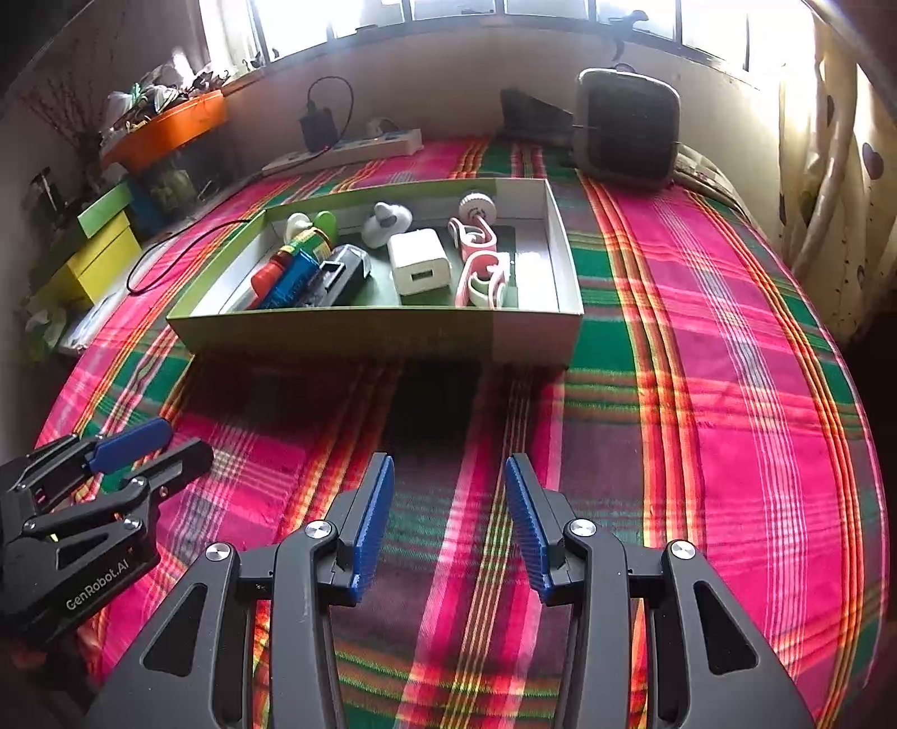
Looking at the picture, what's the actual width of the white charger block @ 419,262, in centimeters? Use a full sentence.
The width of the white charger block @ 419,262 is 3.1cm.
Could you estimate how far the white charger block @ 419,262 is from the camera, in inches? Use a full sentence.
The white charger block @ 419,262 is at a depth of 7.3in.
